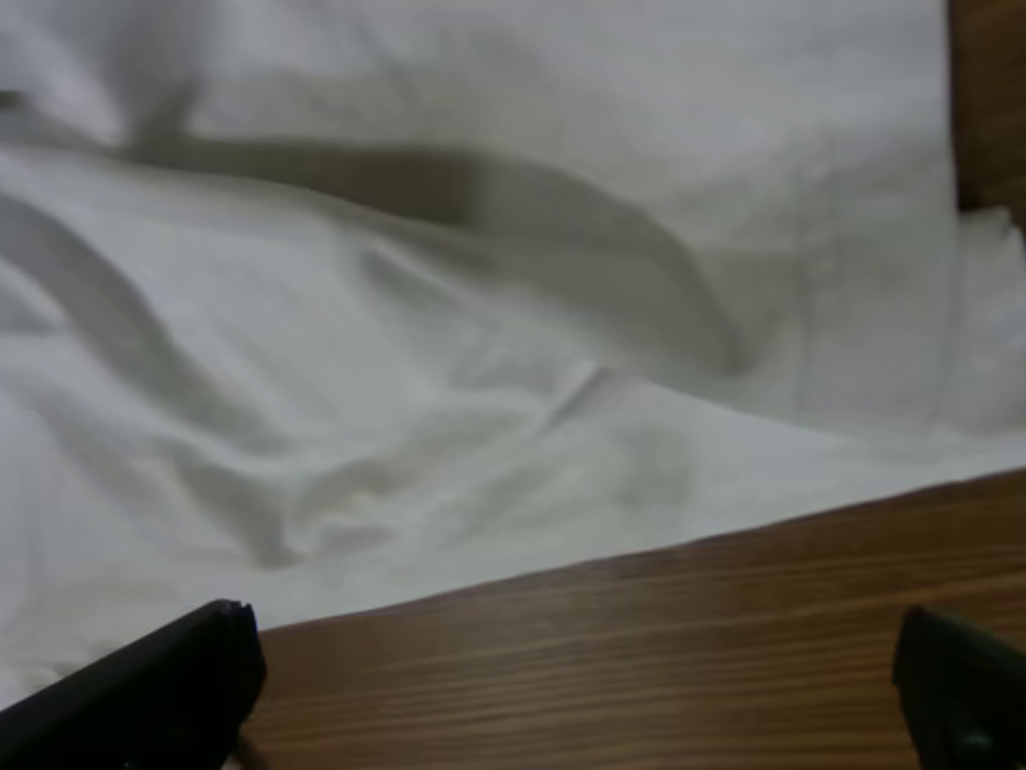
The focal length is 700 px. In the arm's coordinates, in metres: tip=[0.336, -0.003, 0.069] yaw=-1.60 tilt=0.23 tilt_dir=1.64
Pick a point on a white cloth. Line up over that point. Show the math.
White cloth: pixel (571, 306)
Spot straight below the gripper: (655, 388)
Error right in the picture ≈ -0.020 m
Error up in the picture ≈ 0.018 m
Picture right, in the arm's axes = (cos(yaw), sin(yaw)) = (cos(-1.60), sin(-1.60)) = (-0.029, -1.000)
Picture up, in the arm's axes = (-sin(yaw), cos(yaw)) = (1.000, -0.029)
Move = error right × picture right + error up × picture up = -0.020 × (-0.029, -1.000) + 0.018 × (1.000, -0.029) = (0.019, 0.019) m
New position = tip + move = (0.336, -0.003) + (0.019, 0.019) = (0.355, 0.016) m
Length of the move = √(0.019² + 0.019²) = 0.027 m
Already lined up (within 0.02 m)? 0.027 ≥ 0.02, so no
